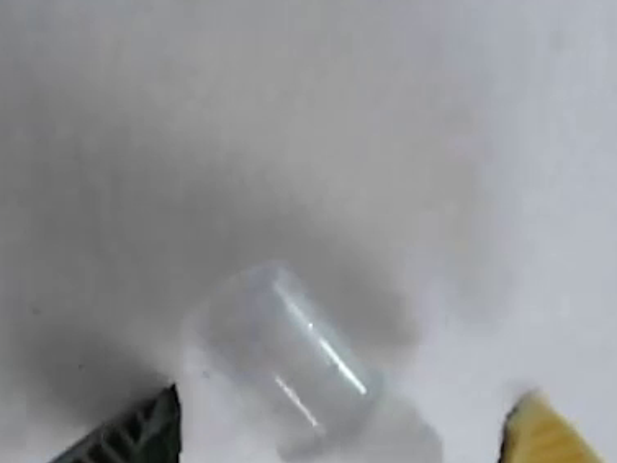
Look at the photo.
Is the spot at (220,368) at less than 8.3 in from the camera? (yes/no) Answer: yes
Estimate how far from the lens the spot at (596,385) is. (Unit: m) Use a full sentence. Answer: The spot at (596,385) is at a depth of 0.167 m.
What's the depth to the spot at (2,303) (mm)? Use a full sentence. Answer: Seen from the camera, the spot at (2,303) lies at a depth of 115 mm.
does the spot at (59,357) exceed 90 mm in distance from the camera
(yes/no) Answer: yes
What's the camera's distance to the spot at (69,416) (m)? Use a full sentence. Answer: The spot at (69,416) appears at a camera distance of 0.122 m.
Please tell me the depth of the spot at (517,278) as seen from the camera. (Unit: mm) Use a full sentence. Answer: The distance from the camera to the spot at (517,278) is 154 mm.
